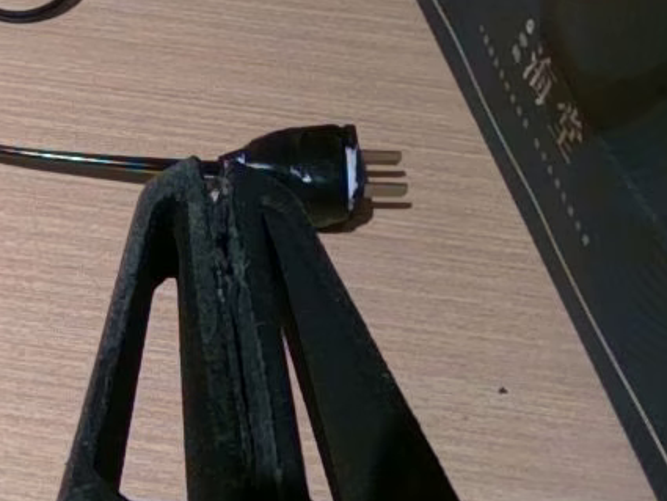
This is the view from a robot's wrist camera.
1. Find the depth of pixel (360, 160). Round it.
34 centimetres
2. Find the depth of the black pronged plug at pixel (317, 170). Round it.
33 centimetres
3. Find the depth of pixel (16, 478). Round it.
28 centimetres
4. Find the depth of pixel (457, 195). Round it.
37 centimetres
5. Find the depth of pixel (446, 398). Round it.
32 centimetres
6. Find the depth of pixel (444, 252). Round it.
35 centimetres
